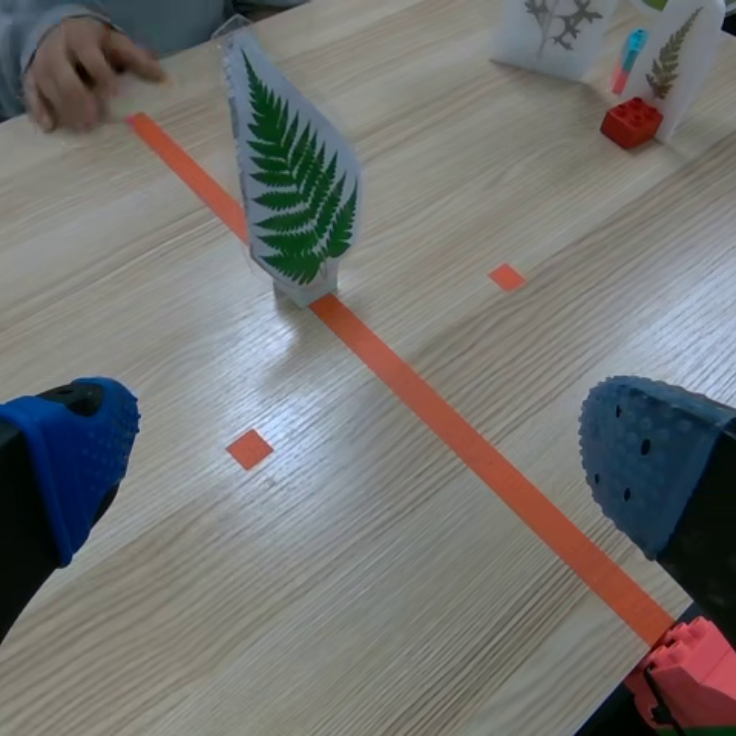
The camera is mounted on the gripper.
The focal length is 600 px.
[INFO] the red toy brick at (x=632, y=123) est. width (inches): 1.7
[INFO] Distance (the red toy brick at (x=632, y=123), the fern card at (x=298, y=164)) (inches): 12.8
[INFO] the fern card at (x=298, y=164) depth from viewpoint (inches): 13.3
